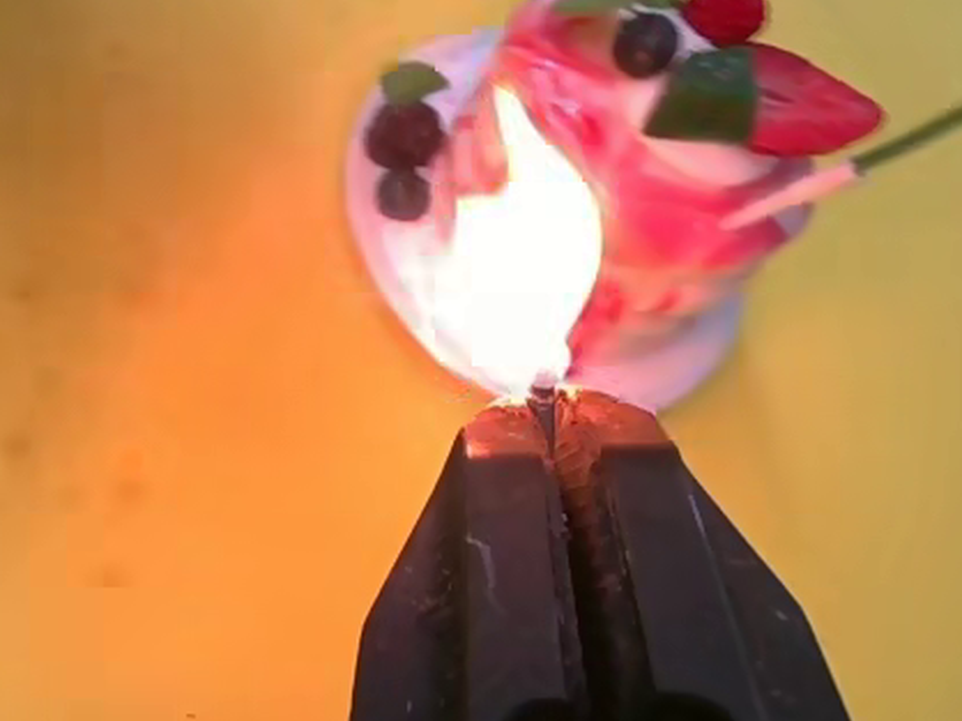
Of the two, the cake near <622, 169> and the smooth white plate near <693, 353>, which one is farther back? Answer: That would be the smooth white plate.
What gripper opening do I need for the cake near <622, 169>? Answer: Something like 11.3 cm.
